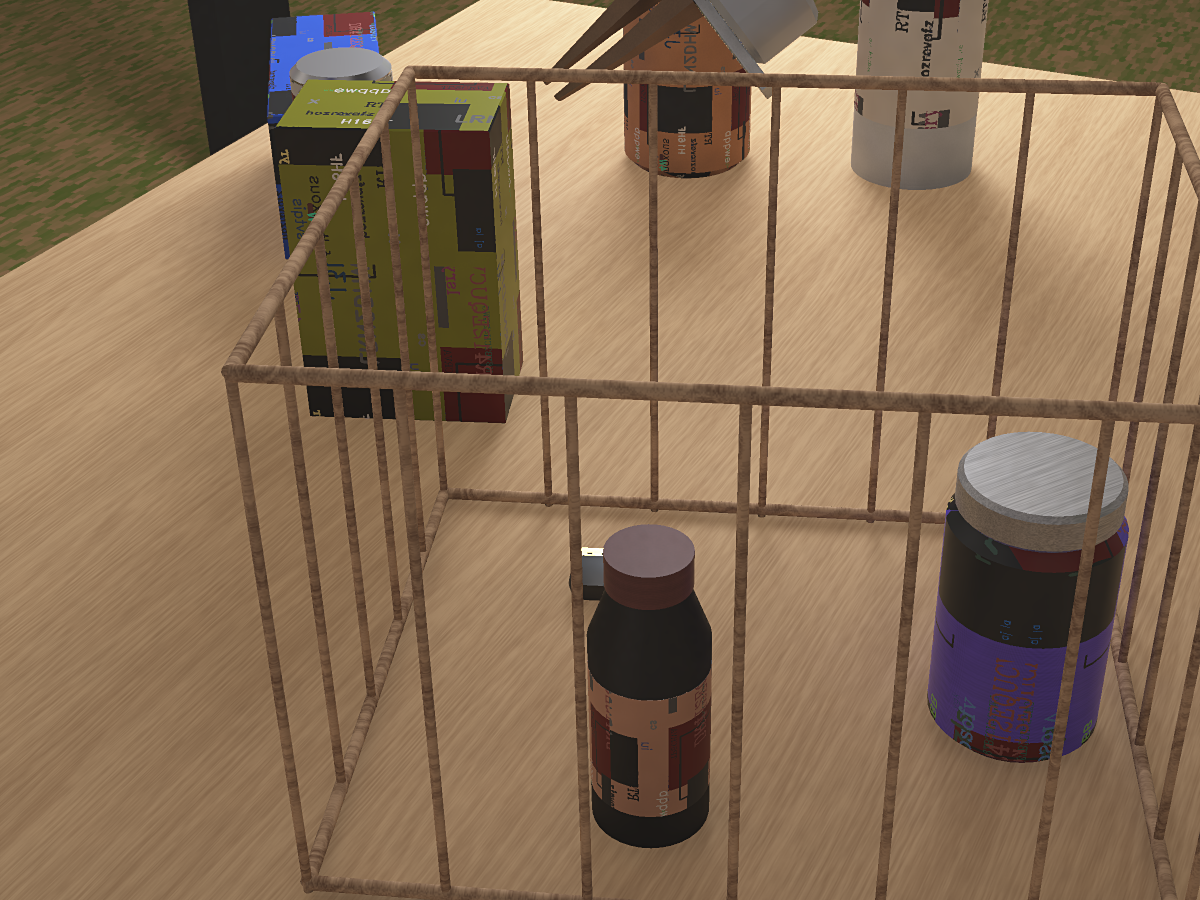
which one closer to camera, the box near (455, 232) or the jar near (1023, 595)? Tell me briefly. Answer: Looks like the jar.
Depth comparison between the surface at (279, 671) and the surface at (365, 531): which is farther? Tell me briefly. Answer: The surface at (365, 531) is the farther one.
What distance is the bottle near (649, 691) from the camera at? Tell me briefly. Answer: That's 57.8 cm.
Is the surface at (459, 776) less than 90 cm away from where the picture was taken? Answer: yes
